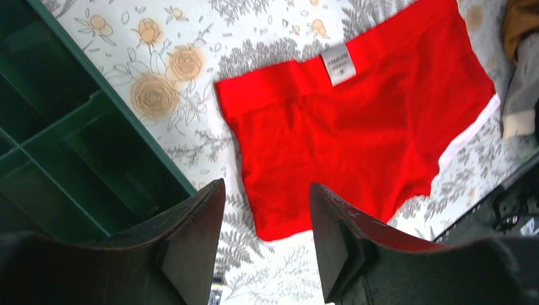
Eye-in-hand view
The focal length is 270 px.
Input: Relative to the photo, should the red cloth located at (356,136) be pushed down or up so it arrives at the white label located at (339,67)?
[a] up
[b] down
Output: [a] up
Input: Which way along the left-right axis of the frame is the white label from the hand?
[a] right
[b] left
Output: [a] right
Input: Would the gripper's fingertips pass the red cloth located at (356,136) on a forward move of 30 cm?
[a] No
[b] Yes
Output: [b] Yes
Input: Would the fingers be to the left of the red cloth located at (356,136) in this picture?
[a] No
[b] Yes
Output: [b] Yes
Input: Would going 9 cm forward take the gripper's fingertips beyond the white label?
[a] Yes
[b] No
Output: [b] No
